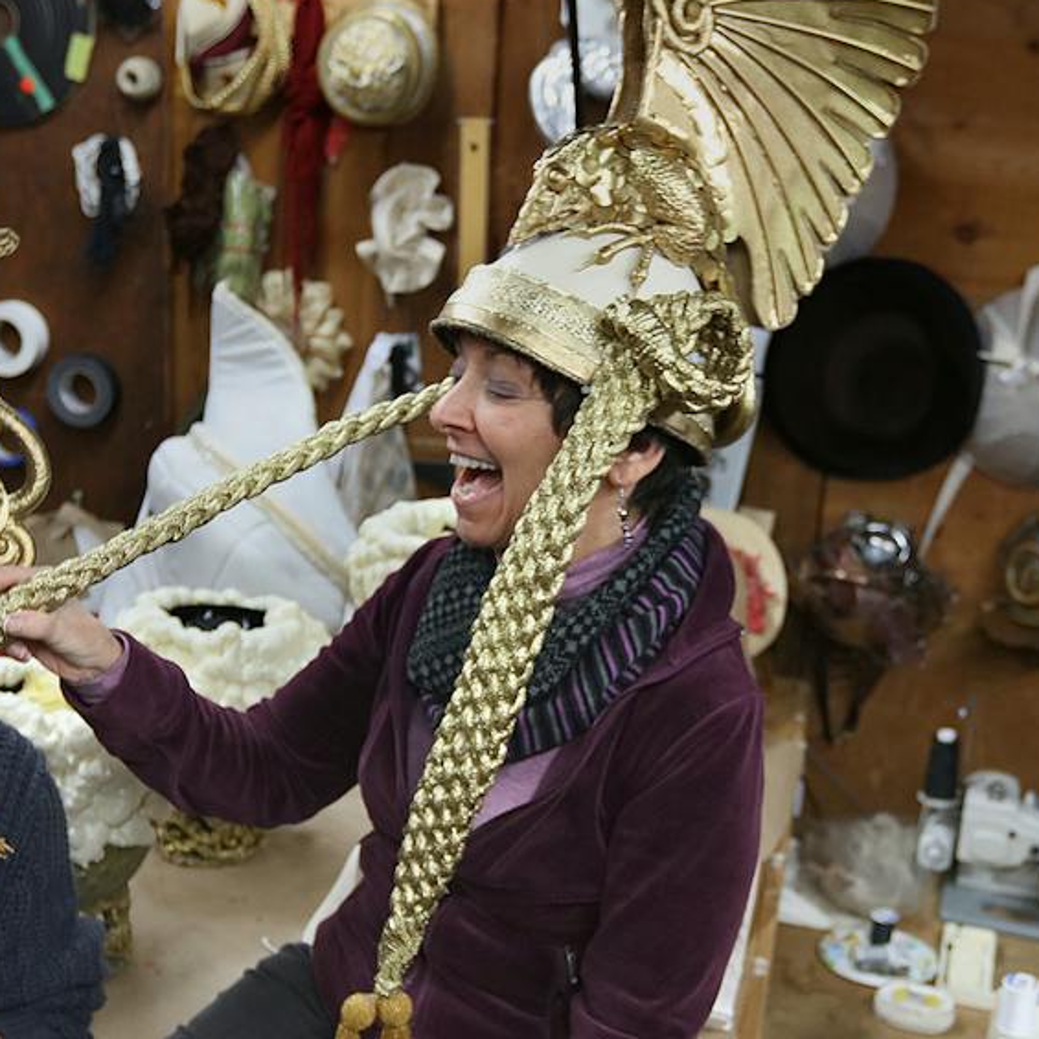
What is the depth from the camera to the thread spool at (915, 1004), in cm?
249.4
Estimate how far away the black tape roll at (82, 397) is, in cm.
351.6
